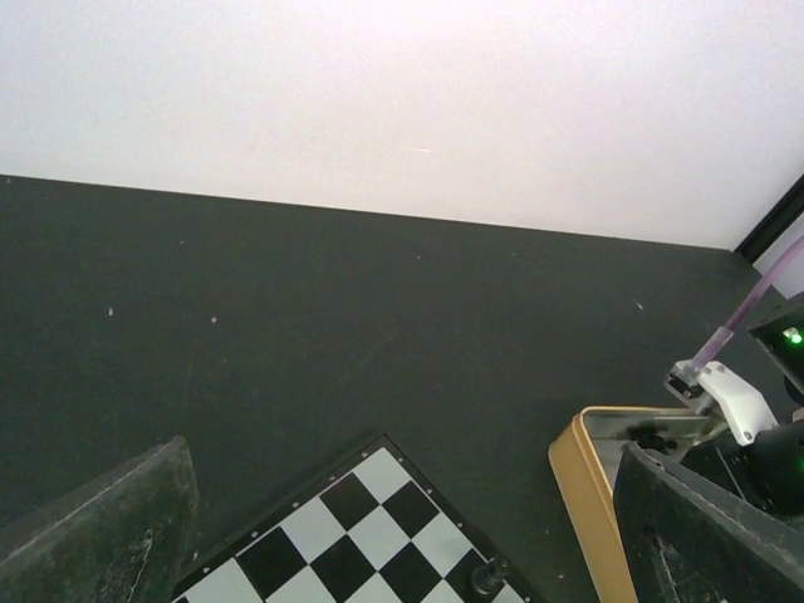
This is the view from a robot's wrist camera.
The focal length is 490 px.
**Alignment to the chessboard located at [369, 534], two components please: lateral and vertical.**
0.026 m left, then 0.212 m down.

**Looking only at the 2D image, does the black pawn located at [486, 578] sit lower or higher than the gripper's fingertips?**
Lower.

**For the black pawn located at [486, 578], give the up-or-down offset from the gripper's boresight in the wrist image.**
0.235 m down.

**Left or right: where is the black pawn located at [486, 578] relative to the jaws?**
Right.

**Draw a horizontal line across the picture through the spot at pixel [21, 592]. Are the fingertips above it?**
Yes.

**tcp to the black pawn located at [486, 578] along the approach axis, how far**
0.145 m.

